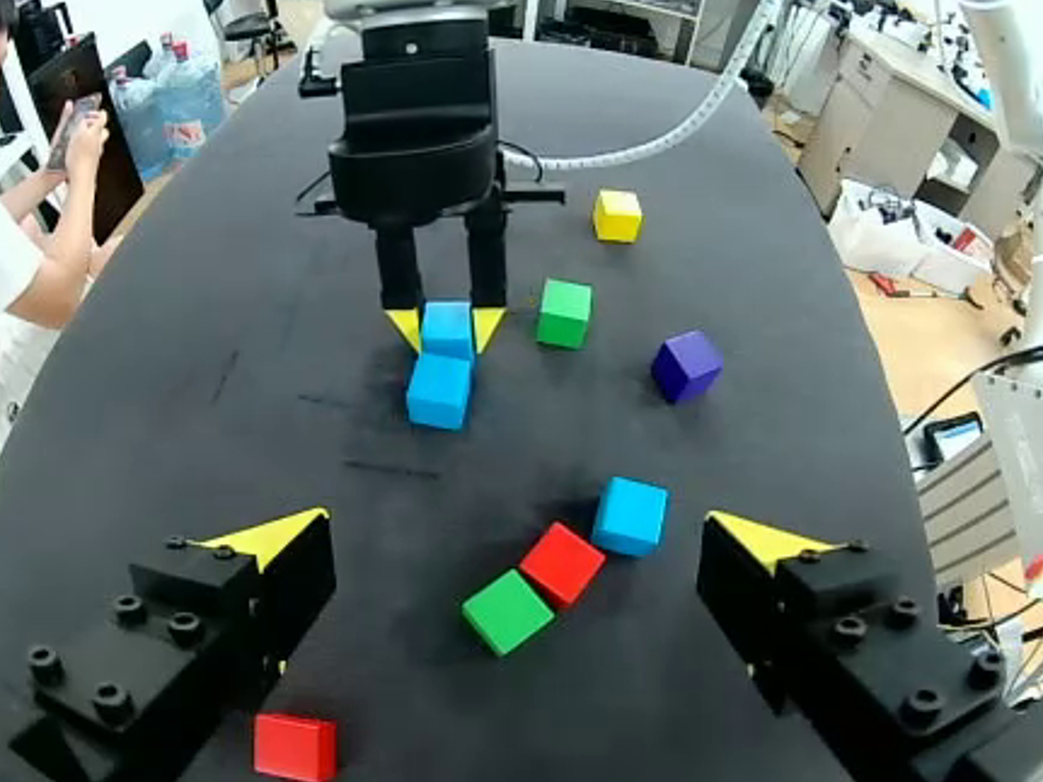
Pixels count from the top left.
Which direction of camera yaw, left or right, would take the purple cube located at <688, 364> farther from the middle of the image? left
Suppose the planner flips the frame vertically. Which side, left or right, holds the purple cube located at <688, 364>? right
